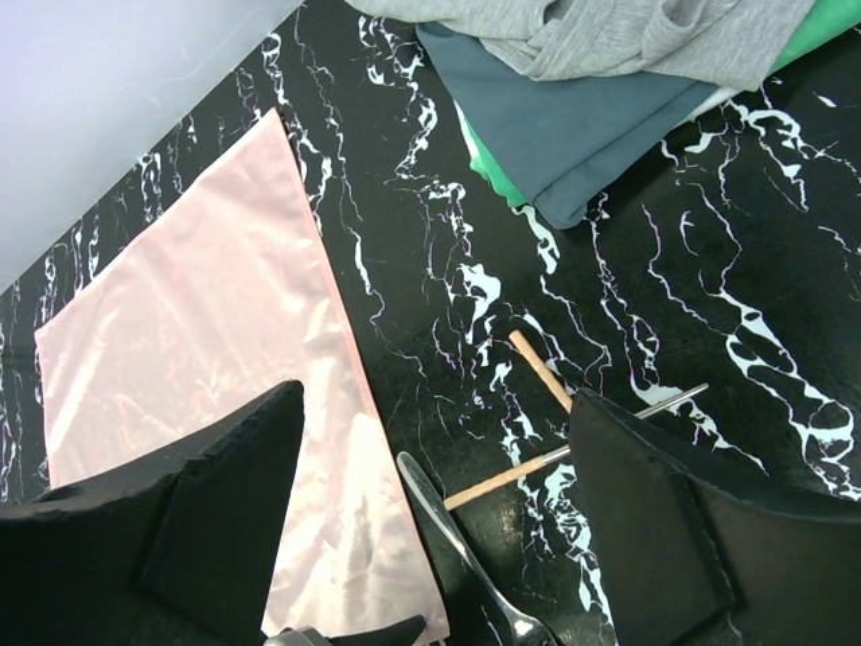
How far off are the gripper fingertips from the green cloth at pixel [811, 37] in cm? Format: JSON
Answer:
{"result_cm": 28.7}
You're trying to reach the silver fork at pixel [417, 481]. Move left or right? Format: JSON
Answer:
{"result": "left"}
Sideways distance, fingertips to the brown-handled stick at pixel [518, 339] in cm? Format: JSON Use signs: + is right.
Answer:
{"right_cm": 5.6}
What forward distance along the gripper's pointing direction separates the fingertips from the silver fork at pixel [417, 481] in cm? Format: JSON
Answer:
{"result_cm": 7.9}
